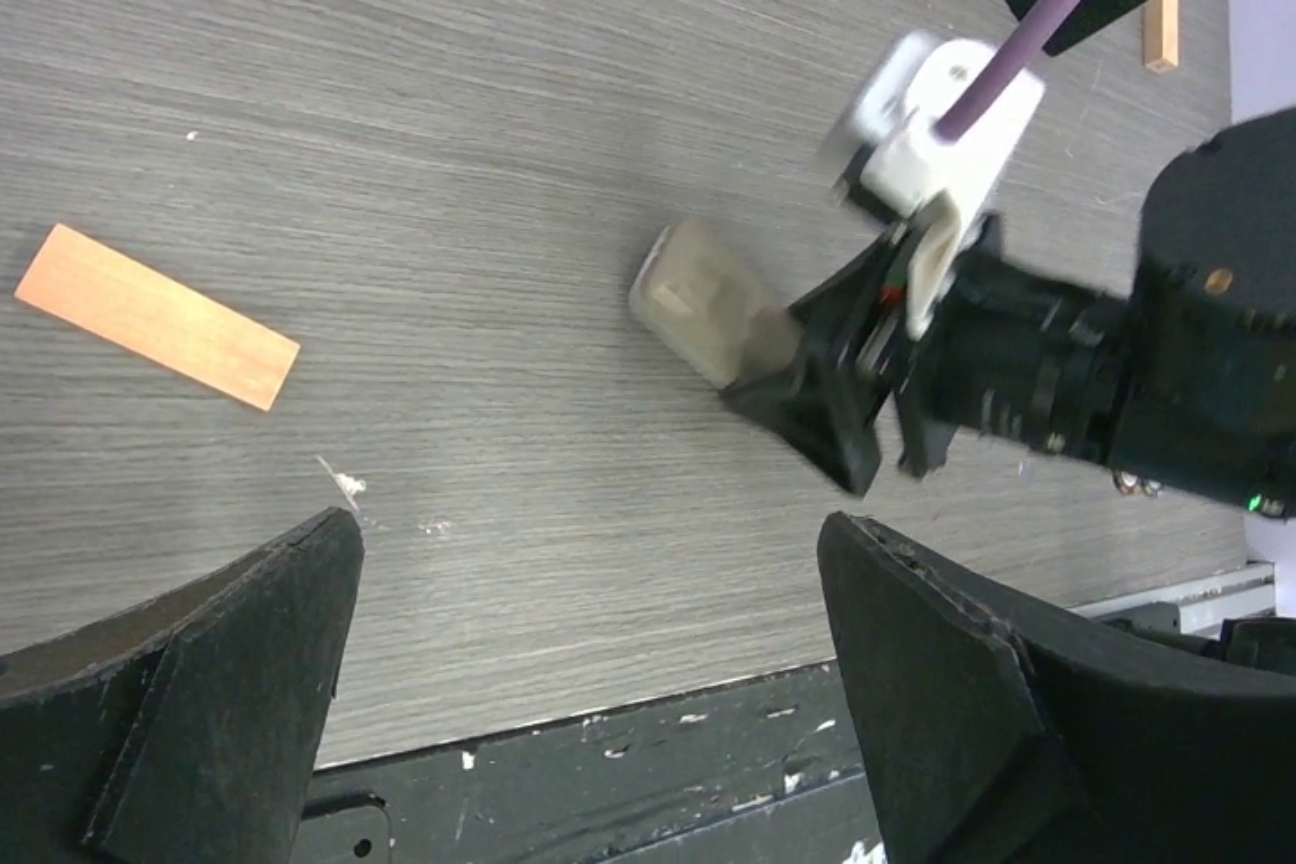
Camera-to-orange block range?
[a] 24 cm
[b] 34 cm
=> [a]
